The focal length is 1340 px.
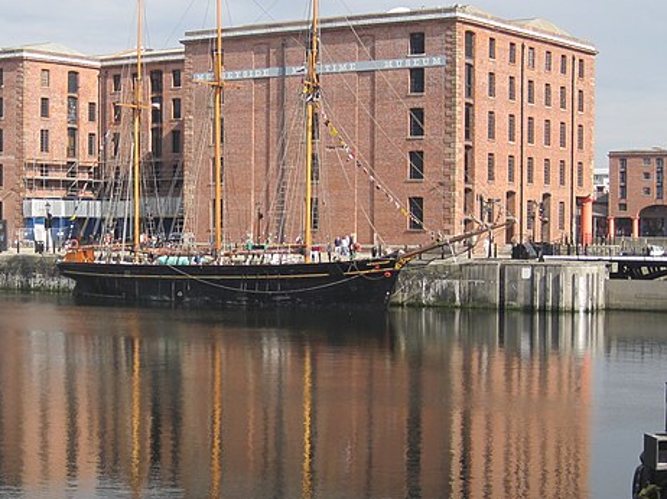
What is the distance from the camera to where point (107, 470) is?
92.1ft

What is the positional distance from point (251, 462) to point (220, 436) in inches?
136

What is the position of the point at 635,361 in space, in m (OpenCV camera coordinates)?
(11.51, 4.27, 52.01)

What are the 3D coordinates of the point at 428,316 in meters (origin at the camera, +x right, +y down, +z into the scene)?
(5.19, 3.70, 74.38)

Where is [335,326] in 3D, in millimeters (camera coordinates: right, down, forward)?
(100, 3848, 66940)

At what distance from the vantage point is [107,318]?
72082 mm

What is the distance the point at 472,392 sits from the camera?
41488mm

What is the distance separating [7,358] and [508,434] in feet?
75.5

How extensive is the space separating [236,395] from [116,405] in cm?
403

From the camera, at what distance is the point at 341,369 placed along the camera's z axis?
47.5 metres

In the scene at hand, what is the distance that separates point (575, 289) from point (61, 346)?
3286 centimetres

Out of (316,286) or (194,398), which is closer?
(194,398)

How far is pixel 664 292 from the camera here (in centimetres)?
7701

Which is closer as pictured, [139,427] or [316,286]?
[139,427]

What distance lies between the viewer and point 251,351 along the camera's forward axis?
53900 millimetres

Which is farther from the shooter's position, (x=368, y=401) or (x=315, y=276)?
(x=315, y=276)

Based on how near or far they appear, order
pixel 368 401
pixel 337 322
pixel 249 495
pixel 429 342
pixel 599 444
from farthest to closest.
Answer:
1. pixel 337 322
2. pixel 429 342
3. pixel 368 401
4. pixel 599 444
5. pixel 249 495

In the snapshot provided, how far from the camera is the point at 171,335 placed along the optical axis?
6098cm

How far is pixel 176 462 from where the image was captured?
29.0 m

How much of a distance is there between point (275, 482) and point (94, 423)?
876 cm

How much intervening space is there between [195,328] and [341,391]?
995 inches

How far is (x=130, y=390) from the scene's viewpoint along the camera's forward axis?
40.7 m

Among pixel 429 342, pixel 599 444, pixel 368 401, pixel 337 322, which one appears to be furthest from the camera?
pixel 337 322
